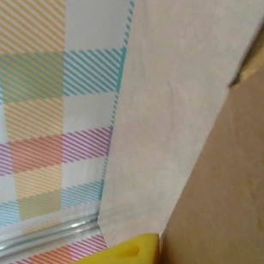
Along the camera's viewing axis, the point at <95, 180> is 0.769 metres out.
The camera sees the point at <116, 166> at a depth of 0.624 metres.
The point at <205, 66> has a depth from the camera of 0.318 metres.
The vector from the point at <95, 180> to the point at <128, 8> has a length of 0.411 metres.
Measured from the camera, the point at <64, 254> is 0.846 metres away.
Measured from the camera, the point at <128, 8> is 0.477 metres away.
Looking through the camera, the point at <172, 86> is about 0.386 metres away.
